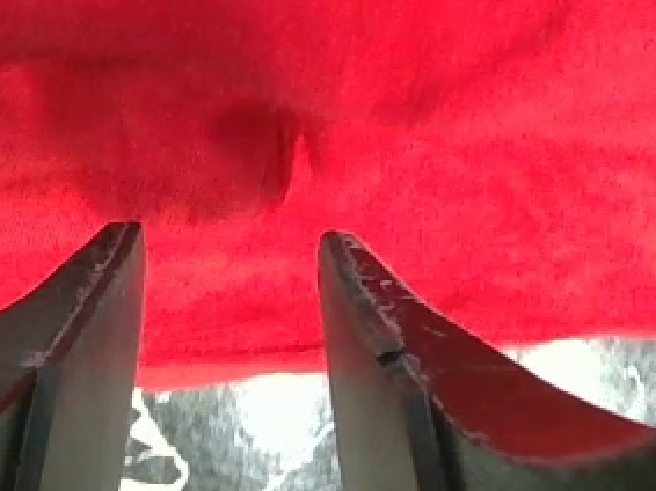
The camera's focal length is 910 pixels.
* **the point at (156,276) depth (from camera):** 18.5 cm
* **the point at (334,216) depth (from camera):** 18.3 cm
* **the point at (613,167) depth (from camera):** 18.3 cm
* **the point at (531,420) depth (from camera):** 7.8 cm
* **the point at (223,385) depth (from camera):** 21.1 cm
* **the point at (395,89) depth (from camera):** 11.9 cm
